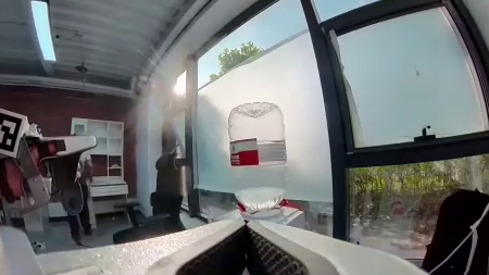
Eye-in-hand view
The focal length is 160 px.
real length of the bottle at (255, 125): 411 millimeters
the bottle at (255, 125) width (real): 219 millimeters
